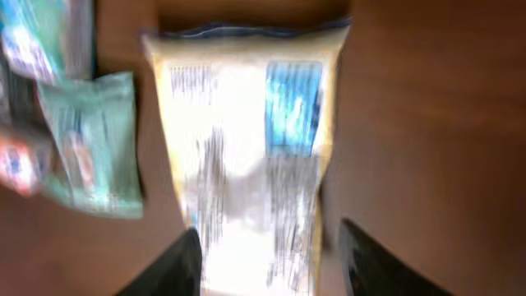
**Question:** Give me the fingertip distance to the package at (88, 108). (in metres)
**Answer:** Distance from the fingertips to the package at (88, 108): 0.172 m.

